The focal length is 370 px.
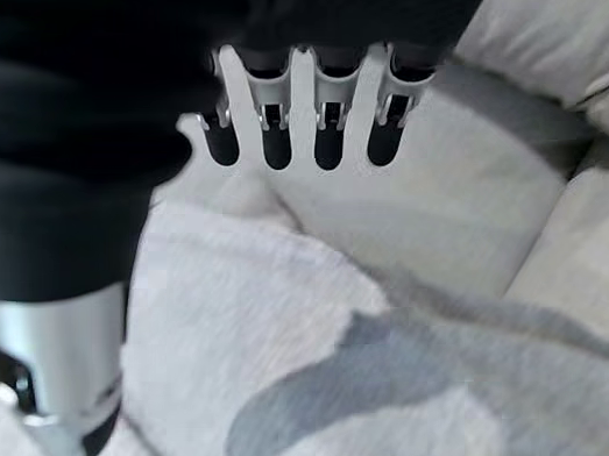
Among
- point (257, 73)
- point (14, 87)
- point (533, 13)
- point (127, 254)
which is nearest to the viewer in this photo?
point (14, 87)

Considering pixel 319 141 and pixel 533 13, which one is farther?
pixel 533 13

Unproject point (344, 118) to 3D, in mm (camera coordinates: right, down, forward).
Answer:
(19, -53, 177)

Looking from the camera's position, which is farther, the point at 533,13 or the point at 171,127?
the point at 533,13

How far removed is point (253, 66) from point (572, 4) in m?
0.26

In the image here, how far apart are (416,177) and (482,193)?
0.217 feet

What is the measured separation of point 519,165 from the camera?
37.1cm

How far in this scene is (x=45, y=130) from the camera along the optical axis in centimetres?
4.5

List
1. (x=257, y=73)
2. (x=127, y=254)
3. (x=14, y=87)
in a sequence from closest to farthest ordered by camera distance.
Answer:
(x=14, y=87) < (x=127, y=254) < (x=257, y=73)

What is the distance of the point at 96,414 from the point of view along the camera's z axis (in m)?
0.07

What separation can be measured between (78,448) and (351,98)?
0.15 meters

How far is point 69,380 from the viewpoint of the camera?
64mm

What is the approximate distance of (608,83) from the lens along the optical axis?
11.08 inches

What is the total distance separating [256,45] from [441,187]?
1.053 feet

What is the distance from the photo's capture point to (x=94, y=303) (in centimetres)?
6.1

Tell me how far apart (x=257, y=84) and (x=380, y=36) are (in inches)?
3.05

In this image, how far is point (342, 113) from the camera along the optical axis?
172 mm

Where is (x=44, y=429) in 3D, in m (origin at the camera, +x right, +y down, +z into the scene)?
(-0.048, 0.037, 0.066)

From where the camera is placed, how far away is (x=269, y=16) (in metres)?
0.07

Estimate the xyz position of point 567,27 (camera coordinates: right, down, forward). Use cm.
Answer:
(19.0, -14.5, 27.0)

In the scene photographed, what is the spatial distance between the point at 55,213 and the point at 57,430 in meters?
0.04

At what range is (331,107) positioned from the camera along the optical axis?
0.17 m

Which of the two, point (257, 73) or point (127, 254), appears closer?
point (127, 254)
